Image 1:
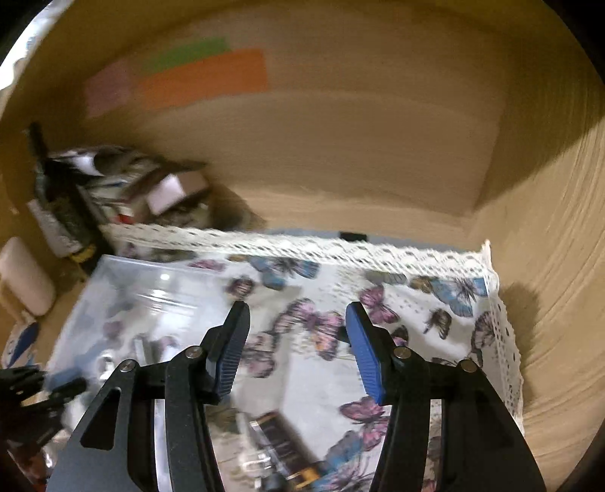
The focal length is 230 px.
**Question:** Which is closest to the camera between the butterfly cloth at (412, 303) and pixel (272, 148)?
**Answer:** The butterfly cloth at (412, 303)

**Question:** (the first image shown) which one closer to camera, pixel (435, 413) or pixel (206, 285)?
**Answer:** Pixel (435, 413)

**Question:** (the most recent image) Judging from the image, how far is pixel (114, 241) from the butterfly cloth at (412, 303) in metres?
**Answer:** ~0.456 m

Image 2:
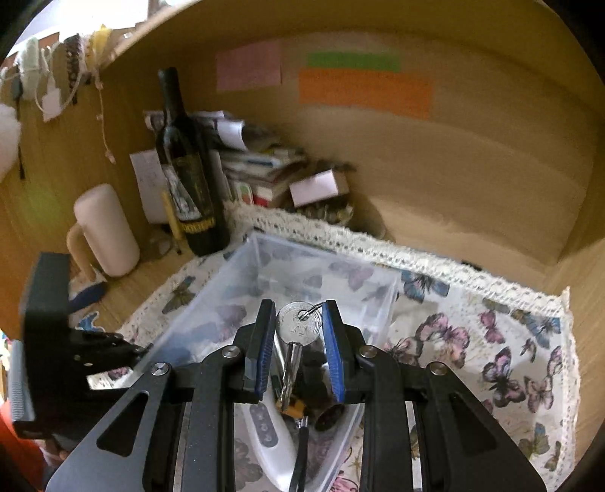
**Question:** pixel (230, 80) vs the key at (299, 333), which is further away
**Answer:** Pixel (230, 80)

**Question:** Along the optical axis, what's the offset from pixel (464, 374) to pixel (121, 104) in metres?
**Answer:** ~0.077 m

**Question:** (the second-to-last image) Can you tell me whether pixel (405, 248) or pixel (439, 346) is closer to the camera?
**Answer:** Pixel (439, 346)

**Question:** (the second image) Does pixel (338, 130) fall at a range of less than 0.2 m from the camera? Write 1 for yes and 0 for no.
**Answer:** 0

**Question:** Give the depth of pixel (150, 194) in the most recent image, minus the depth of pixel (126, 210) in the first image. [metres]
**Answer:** 0.086 m

